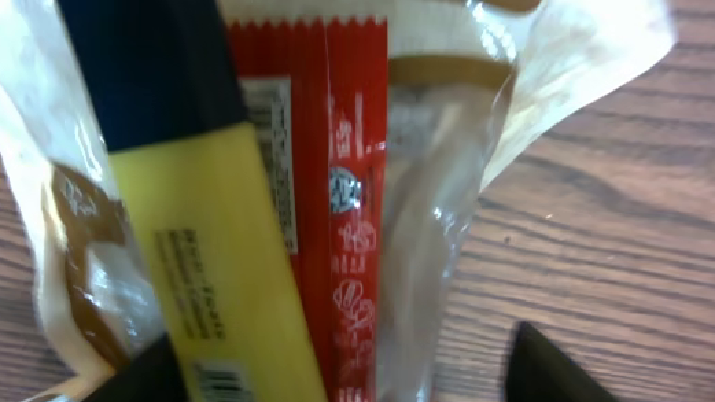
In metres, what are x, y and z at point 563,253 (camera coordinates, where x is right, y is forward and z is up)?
(0.059, 0.132, -0.015)

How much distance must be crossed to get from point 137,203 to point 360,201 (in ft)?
0.128

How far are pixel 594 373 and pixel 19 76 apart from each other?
0.572ft

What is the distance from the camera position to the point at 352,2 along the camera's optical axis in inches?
2.99

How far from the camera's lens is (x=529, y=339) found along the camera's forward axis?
85mm

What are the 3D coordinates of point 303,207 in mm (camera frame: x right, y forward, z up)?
(-10, 82, -1)

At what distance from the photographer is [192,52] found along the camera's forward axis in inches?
2.61

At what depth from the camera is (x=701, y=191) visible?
13.0 cm

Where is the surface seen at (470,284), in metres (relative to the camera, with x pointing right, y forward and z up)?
(0.033, 0.133, -0.024)

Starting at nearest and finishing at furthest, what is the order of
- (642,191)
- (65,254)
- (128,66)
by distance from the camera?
(128,66), (65,254), (642,191)

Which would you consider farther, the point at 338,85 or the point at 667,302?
the point at 667,302

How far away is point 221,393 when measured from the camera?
8.1 cm

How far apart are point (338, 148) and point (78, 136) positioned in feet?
0.182

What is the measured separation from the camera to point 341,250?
0.277 ft

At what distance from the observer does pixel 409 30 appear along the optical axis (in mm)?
78

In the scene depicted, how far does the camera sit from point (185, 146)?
0.227ft

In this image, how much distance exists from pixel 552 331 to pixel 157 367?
11.4 centimetres

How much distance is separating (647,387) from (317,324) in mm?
122

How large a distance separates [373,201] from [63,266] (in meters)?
0.083

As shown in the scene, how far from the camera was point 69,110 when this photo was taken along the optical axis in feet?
0.284

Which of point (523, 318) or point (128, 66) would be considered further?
point (523, 318)

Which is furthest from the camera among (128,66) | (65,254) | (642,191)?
(642,191)

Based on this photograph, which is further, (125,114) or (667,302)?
(667,302)
